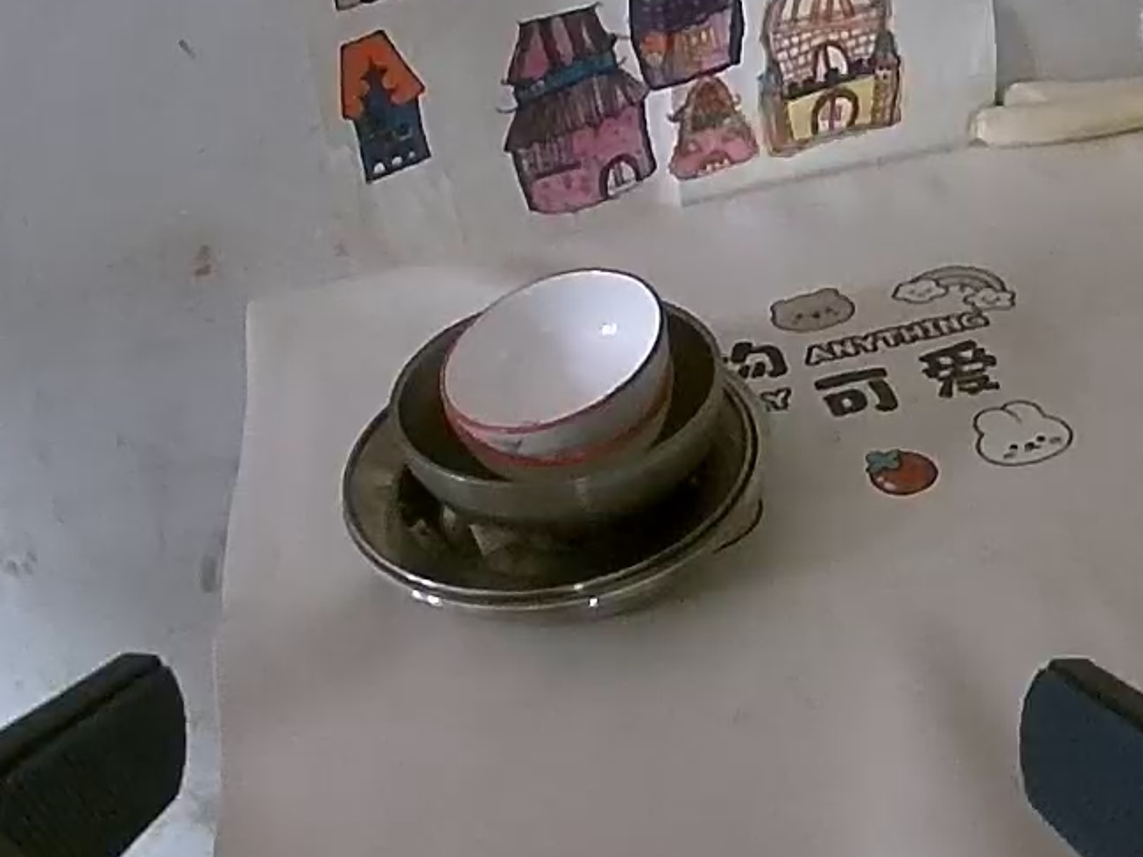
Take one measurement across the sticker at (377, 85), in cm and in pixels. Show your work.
Physical size ~ 7.7 cm
Opposite edges: (360, 39), (407, 168)
Apparent size = sqrt((407 - 360)**2 + (168 - 39)**2) = 137 px
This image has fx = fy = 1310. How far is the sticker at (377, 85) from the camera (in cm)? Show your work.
Distance = focal length * physical size / apparent size = 1310 * 7.7 / 137 = 73.6 cm
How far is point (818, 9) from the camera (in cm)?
70.6
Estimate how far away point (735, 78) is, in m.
0.72
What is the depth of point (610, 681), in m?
0.46
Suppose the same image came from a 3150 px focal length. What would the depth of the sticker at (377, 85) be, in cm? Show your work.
Distance = focal length * physical size / apparent size = 3150 * 7.7 / 137 = 177.0 cm
